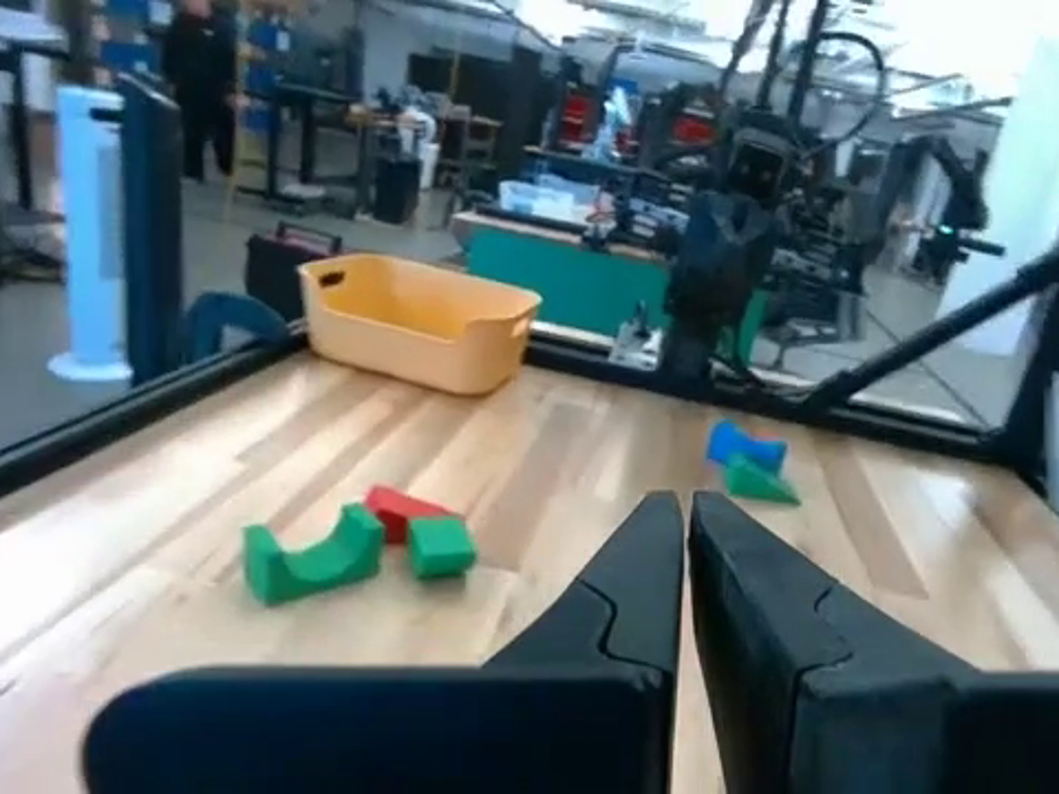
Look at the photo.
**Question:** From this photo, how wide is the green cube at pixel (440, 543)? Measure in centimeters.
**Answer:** Around 3.4 centimetres

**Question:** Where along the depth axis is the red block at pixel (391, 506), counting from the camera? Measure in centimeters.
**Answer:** Around 41.4 centimetres

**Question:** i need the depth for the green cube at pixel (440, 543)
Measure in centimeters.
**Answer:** Around 38.6 centimetres

